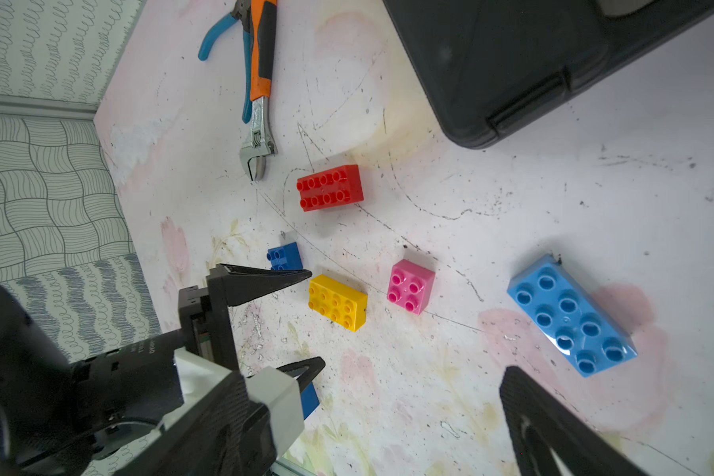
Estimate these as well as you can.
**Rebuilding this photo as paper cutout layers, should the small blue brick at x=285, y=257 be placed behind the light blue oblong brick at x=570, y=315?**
Yes.

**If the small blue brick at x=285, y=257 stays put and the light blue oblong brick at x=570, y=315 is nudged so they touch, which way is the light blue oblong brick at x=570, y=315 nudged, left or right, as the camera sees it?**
Left.

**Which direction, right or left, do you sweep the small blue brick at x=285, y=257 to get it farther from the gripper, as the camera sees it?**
Left.

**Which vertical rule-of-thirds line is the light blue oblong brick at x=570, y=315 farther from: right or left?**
Left.

